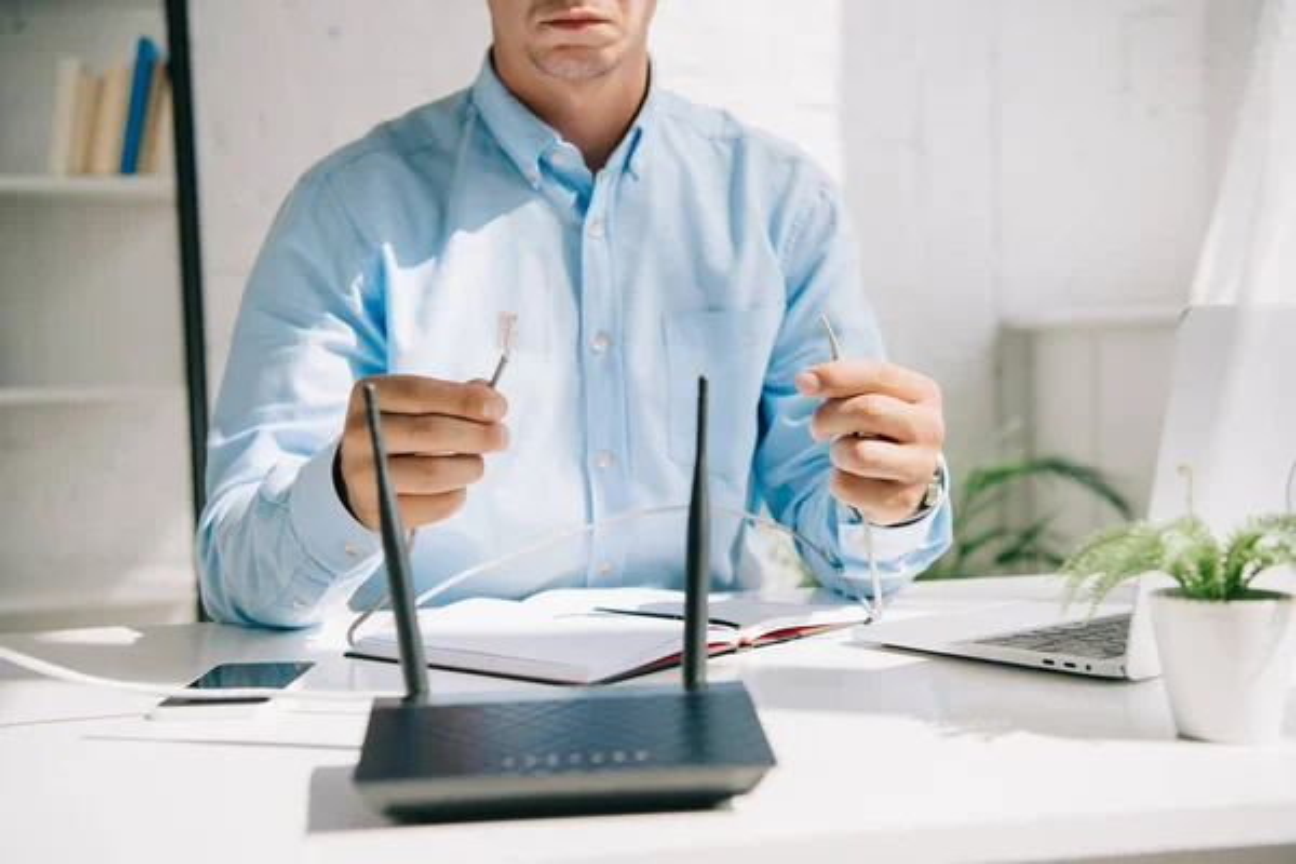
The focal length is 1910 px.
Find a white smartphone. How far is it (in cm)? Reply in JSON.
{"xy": [232, 681], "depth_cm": 122.7}
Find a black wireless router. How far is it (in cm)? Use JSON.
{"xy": [567, 724], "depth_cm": 101.4}
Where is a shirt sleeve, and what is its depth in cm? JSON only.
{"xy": [292, 422], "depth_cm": 158.5}
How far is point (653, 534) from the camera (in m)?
1.732
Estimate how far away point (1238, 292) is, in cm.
116.9
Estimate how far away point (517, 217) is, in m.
1.772
